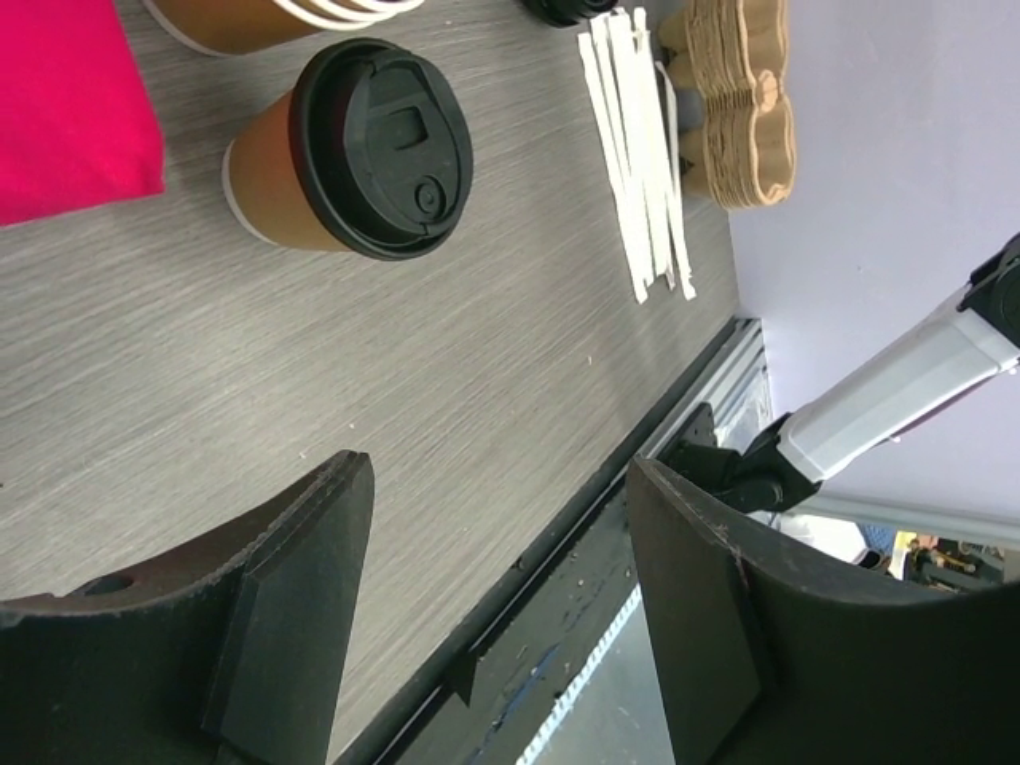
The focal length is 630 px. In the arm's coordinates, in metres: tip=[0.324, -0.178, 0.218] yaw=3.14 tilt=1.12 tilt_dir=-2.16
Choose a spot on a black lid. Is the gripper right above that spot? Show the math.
Black lid: at (380, 139)
Where the gripper would land: (161, 418)
Gap right in the image ≈ 0.042 m
Gap up in the image ≈ 0.111 m
Image right, in the arm's axes = (cos(yaw), sin(yaw)) = (cos(3.14), sin(3.14)) = (-1.000, 0.002)
Image up, in the arm's axes = (-sin(yaw), cos(yaw)) = (-0.002, -1.000)
Move = gap right × image right + gap up × image up = 0.042 × (-1.000, 0.002) + 0.111 × (-0.002, -1.000) = (-0.042, -0.111) m
New position = tip + move = (0.324, -0.178) + (-0.042, -0.111) = (0.282, -0.289) m
Distance to move = √((-0.042)² + (-0.111)²) = 0.119 m
Lined up (within 0.02 m)? 0.119 ≥ 0.02, so no
